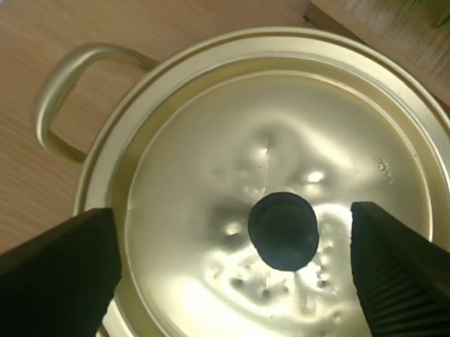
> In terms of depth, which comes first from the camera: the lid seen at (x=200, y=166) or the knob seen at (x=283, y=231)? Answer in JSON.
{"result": "knob"}
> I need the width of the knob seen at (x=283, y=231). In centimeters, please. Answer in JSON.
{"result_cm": 2.4}
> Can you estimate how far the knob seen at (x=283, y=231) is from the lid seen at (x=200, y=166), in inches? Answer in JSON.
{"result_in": 1.9}
